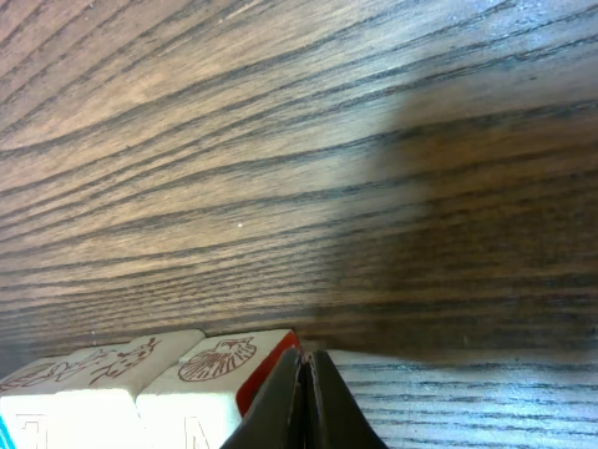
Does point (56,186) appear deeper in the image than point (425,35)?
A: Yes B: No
A
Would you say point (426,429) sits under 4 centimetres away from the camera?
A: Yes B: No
B
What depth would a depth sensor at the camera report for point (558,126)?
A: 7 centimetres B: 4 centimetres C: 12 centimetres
A
